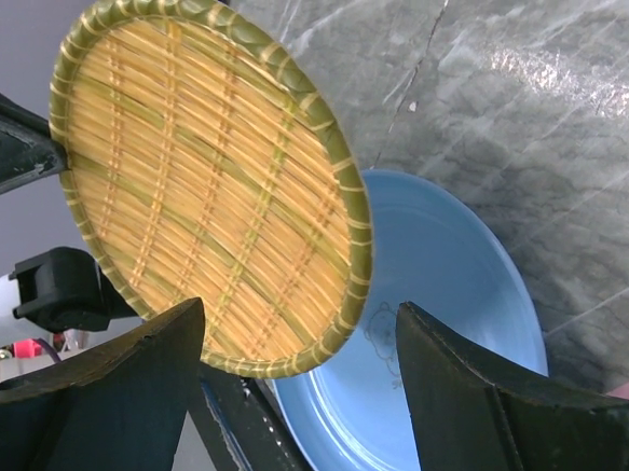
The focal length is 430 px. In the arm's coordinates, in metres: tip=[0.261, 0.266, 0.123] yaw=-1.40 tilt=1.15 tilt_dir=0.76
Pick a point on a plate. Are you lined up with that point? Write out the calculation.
Plate: at (441, 261)
Going straight down, the gripper lands at: (355, 303)
Error right in the picture ≈ -0.013 m, ignoring height (the point only appears right of the landing spot because of the viewpoint)
Error up in the picture ≈ 0.015 m
Picture right, in the arm's axes = (cos(yaw), sin(yaw)) = (cos(-1.40), sin(-1.40)) = (0.170, -0.985)
Picture up, in the arm's axes = (-sin(yaw), cos(yaw)) = (0.985, 0.170)
Move = error right · picture right + error up · picture up = -0.013 · (0.170, -0.985) + 0.015 · (0.985, 0.170) = (0.013, 0.015) m
Target = tip + move = (0.261, 0.266) + (0.013, 0.015) = (0.274, 0.281) m
Length of the move = √(0.013² + 0.015²) = 0.01985 m
Lined up (within 0.02 m)? 0.01985 < 0.02, so yes
